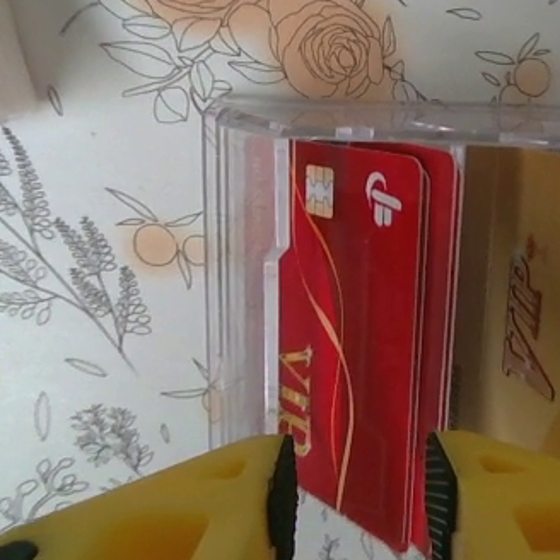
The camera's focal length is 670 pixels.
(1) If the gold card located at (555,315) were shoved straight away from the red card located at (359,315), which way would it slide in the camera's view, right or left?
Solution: right
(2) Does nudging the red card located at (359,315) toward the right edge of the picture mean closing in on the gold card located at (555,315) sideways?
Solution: yes
